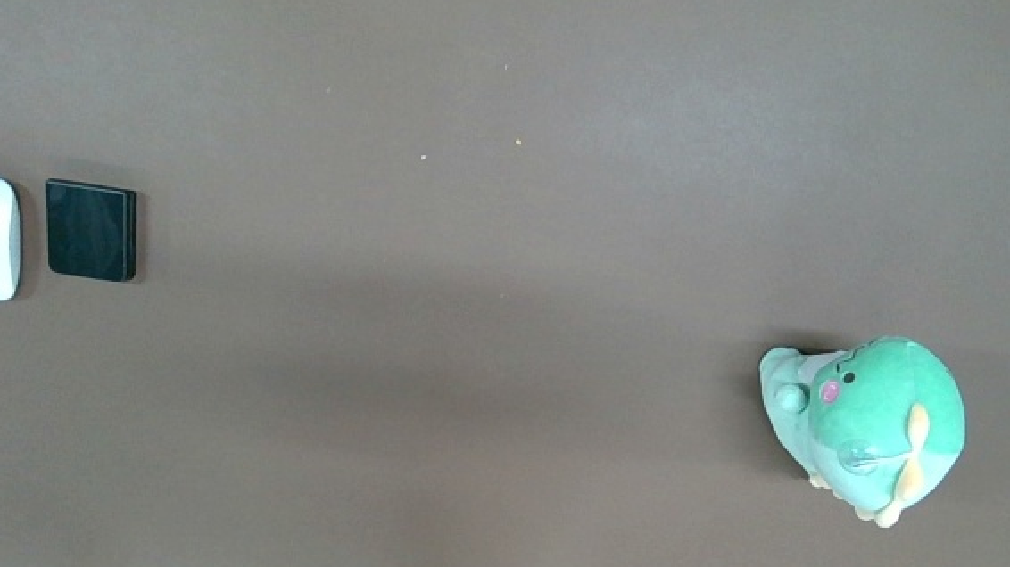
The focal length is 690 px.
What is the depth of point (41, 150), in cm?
61.4
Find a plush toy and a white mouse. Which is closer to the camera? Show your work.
Plush toy: at (868, 416), depth ≈ 46.0 cm
White mouse: at (4, 221), depth ≈ 61.5 cm
Depths: 46.0 < 61.5
Closer: plush toy
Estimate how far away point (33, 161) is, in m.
0.617
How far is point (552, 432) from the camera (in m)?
0.652
